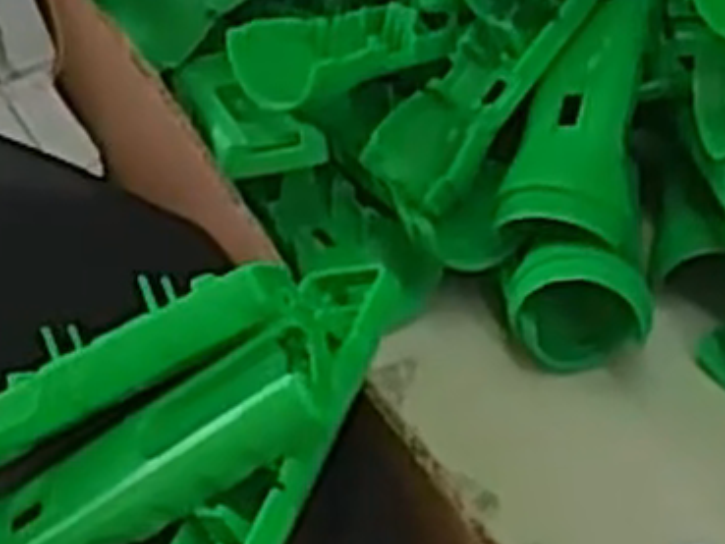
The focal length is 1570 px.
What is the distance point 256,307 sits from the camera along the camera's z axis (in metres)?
0.464

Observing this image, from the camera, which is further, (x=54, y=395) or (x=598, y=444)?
(x=598, y=444)

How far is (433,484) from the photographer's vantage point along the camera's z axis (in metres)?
0.469

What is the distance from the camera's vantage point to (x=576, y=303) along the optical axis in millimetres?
572

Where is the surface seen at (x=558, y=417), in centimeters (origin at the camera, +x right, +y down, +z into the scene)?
(7.0, 5.2, 56.5)

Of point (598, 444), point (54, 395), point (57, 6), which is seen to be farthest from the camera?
point (57, 6)

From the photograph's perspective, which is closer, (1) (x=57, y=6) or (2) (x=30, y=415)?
(2) (x=30, y=415)

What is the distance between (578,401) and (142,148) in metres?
0.185

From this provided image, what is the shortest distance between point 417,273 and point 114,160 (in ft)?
0.401

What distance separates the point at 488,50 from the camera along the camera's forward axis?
0.588m

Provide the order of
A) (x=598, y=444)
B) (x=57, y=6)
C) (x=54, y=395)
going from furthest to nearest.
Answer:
(x=57, y=6) → (x=598, y=444) → (x=54, y=395)

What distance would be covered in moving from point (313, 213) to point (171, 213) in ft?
0.221

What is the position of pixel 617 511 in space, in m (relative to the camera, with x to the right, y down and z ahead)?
(0.086, 0.080, 0.531)

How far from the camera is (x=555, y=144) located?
1.833 ft

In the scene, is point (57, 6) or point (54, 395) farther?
point (57, 6)

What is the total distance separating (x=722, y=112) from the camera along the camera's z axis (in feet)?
1.789

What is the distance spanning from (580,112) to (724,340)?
10.0 centimetres

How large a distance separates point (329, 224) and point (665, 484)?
166 millimetres

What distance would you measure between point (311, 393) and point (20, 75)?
267mm

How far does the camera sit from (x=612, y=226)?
541 millimetres

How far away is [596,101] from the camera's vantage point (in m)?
0.561

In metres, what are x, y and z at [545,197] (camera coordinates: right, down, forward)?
(0.063, -0.026, 0.543)

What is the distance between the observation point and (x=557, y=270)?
0.541 metres
